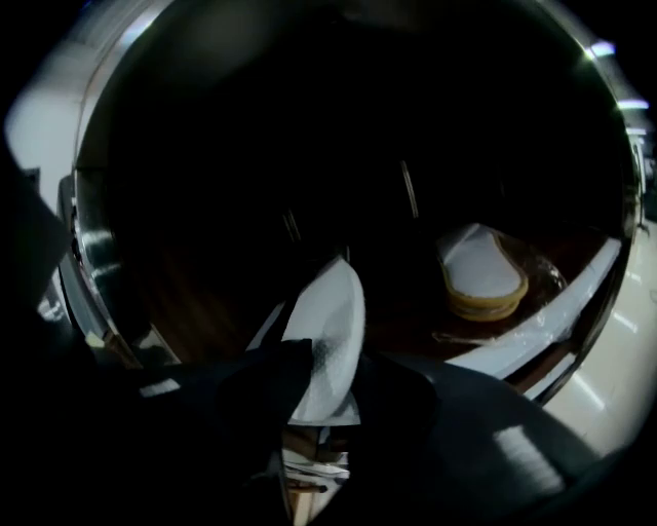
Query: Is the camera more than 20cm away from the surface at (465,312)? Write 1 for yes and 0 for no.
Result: 0
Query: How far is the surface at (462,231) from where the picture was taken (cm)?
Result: 18.0cm
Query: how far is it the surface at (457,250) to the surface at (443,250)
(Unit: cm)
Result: 2.0cm
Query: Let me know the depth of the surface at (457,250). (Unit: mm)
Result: 161mm
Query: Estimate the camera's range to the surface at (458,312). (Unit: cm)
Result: 11.4cm
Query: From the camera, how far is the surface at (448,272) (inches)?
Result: 5.8in
